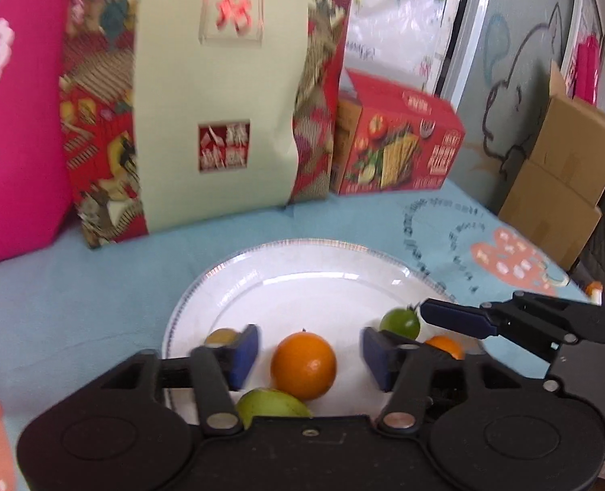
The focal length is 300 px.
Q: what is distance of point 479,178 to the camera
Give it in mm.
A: 858mm
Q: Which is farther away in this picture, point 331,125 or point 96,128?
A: Point 331,125
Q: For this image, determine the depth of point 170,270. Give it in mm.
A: 217mm
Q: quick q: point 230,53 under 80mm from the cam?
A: Nope
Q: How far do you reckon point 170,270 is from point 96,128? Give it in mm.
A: 123mm
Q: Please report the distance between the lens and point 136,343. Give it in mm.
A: 160mm
